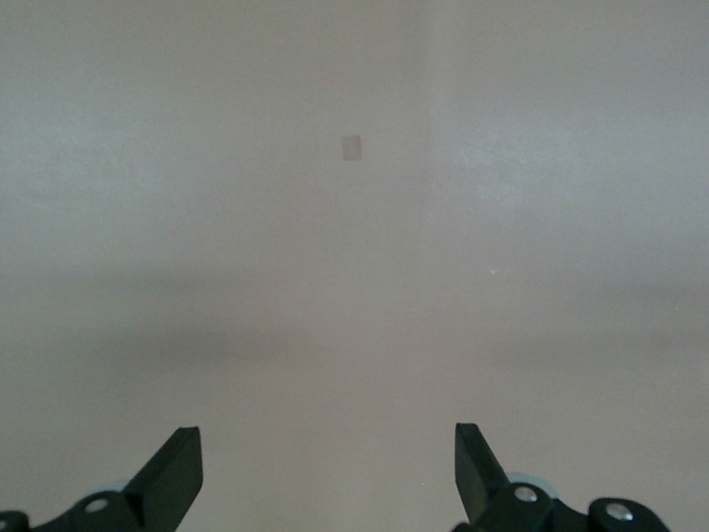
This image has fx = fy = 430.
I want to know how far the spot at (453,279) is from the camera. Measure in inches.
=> Close to 22 inches.
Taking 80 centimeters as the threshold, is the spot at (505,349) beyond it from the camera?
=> No.
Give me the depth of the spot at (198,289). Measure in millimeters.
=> Estimated at 558 millimeters.
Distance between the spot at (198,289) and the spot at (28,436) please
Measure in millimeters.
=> About 312 millimeters.
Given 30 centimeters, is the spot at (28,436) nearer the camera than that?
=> No.
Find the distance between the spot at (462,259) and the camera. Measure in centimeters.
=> Somewhere near 57 centimeters.
